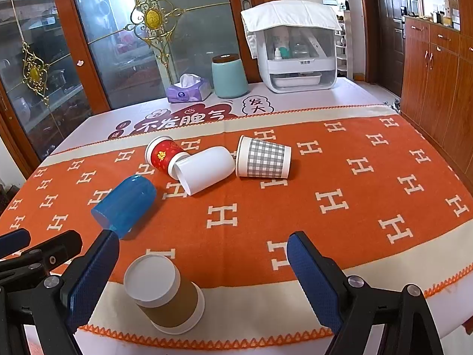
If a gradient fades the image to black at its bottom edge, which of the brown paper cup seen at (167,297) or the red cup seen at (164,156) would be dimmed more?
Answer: the brown paper cup
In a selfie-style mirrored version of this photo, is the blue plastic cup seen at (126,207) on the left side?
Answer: no
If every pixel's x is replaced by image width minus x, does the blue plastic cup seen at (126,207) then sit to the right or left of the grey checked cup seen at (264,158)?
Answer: right
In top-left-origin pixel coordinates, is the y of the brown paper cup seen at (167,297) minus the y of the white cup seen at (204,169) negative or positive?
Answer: positive
